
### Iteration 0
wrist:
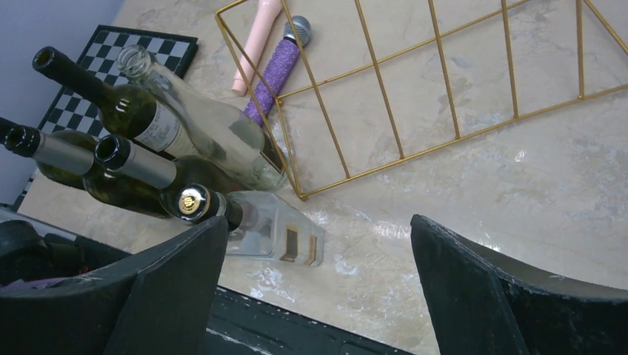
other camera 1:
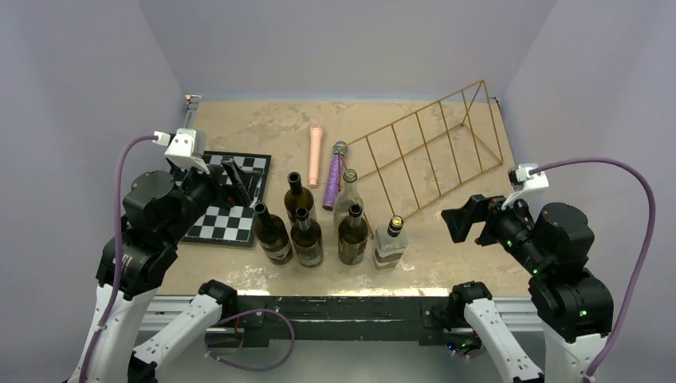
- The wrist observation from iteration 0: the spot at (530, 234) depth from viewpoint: 41.8 centimeters
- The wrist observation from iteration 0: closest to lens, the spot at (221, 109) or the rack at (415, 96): the spot at (221, 109)

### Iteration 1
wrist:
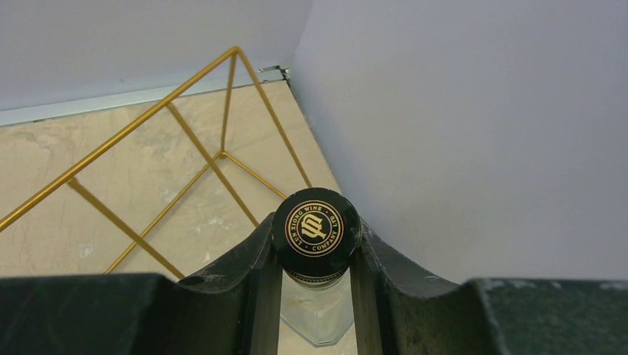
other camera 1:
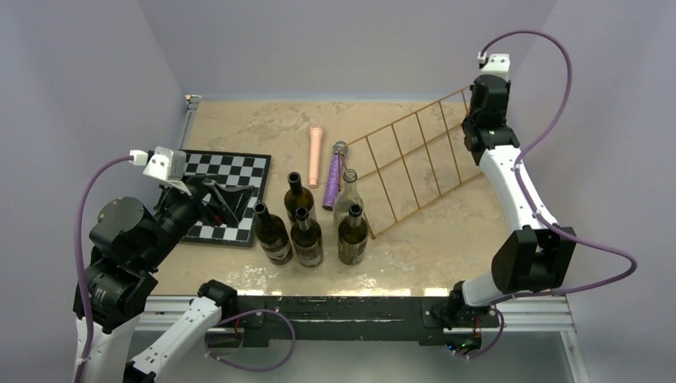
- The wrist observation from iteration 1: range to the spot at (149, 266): 37.9 centimeters
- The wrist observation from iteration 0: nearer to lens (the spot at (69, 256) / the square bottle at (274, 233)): the square bottle at (274, 233)

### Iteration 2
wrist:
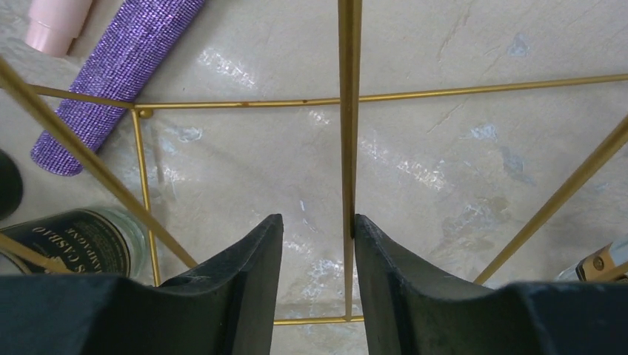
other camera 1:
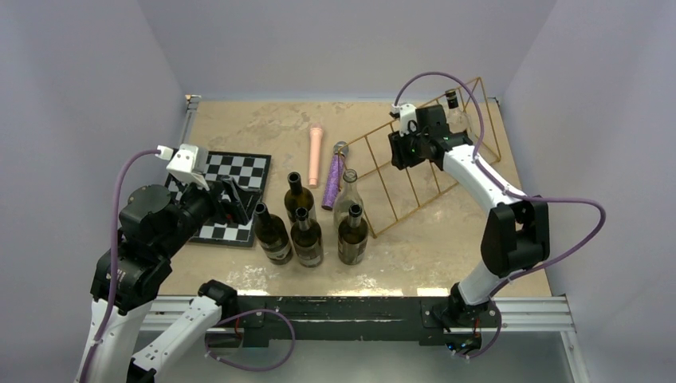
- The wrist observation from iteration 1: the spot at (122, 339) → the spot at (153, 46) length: 47.0 centimeters
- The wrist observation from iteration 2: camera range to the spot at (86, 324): 3.3 centimeters
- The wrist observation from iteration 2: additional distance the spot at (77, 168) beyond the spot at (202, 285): 19.6 centimeters
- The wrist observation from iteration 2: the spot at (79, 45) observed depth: 26.5 centimeters
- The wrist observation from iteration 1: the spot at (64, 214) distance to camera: 37.0 centimeters
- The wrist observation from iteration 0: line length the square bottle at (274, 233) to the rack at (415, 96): 34.2 centimeters
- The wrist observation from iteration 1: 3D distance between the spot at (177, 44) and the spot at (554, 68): 42.5 centimeters
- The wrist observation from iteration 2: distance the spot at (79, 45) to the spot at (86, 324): 31.9 centimeters
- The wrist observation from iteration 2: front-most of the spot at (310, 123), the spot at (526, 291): the spot at (526, 291)
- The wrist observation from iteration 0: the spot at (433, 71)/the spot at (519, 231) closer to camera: the spot at (519, 231)
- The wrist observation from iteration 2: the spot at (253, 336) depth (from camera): 9.1 centimeters
